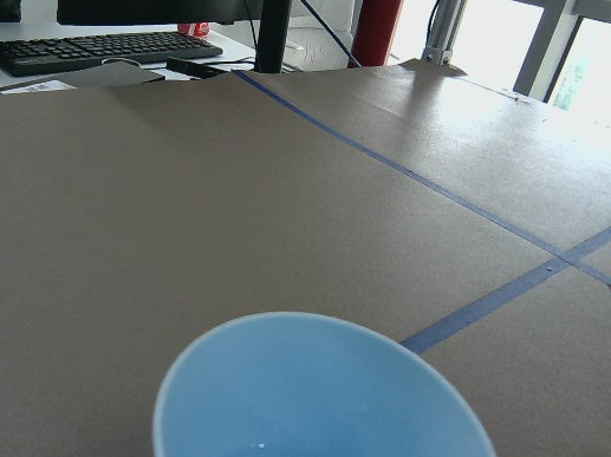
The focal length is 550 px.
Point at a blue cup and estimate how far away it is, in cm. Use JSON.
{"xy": [294, 396], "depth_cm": 16.3}
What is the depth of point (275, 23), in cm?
72.5
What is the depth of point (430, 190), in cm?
45.1
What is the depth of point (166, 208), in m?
0.366
